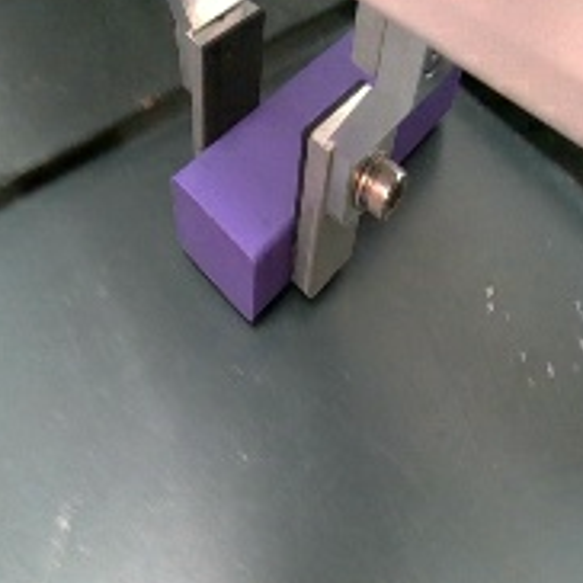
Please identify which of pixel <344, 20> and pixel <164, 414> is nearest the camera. pixel <164, 414>
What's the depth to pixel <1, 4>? 6.0 inches
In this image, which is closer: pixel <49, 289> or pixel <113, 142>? pixel <49, 289>
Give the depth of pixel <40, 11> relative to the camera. 6.2 inches
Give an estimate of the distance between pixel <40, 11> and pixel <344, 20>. 4.8 inches
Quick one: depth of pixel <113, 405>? 5.0 inches
